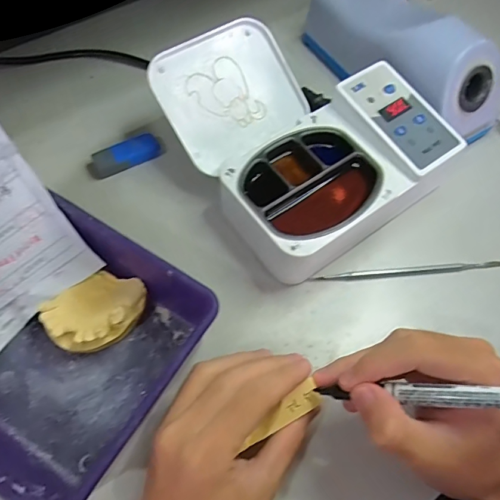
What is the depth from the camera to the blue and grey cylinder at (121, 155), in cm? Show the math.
Edge pixels: (88, 169), (159, 140)
Real size parallel to the image plane ≈ 7.3 cm
Apparent size = √((159 - 88)² + (169 - 140)²) = 77 px
Focal length ≈ 430 px
Depth = focal length × real size / apparent size = 430 × 7.3 / 77 = 40.8 cm
